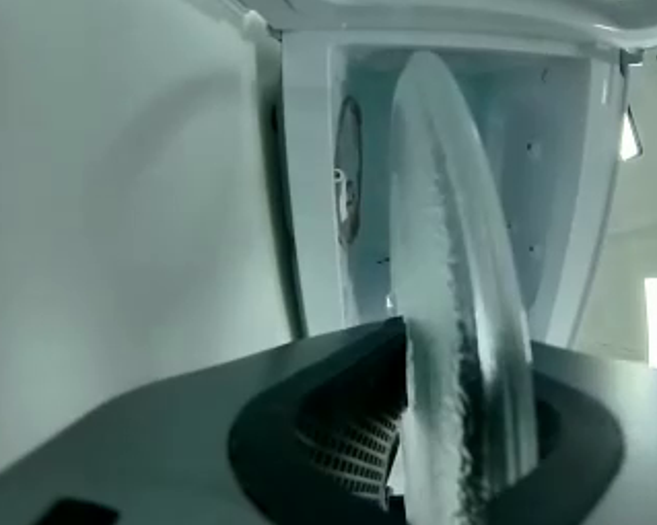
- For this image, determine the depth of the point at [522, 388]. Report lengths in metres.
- 0.068 m.
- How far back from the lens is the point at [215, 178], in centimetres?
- 15.4 cm.
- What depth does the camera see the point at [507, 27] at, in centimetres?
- 11.0 cm.
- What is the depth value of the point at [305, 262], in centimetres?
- 22.4 cm.
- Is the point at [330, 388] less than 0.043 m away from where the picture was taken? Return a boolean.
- False
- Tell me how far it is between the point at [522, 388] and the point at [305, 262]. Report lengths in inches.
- 6.7 in.
